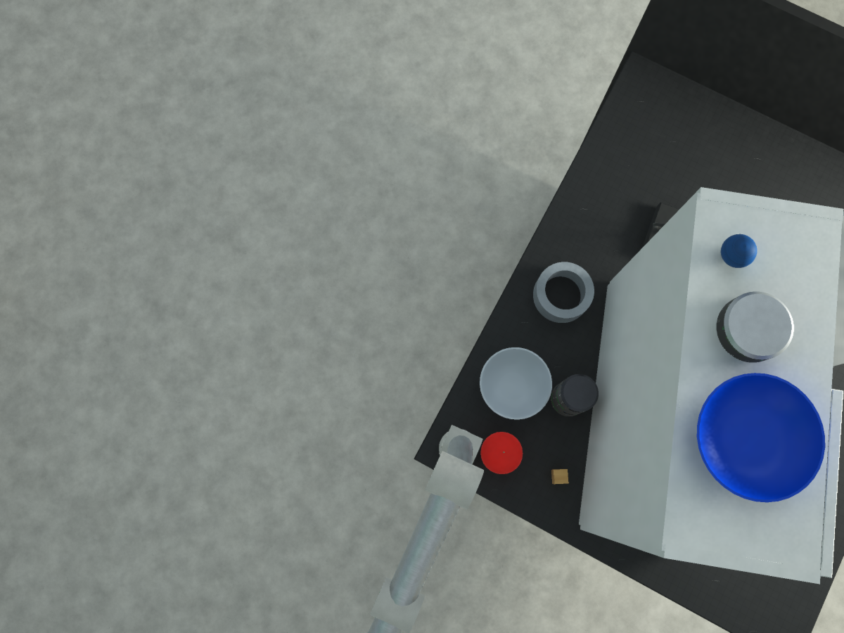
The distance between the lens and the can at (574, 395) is 1.39m.
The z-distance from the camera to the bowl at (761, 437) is 0.98m.
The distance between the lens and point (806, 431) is 0.97m.
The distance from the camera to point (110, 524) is 2.32m.
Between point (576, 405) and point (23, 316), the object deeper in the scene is point (23, 316).
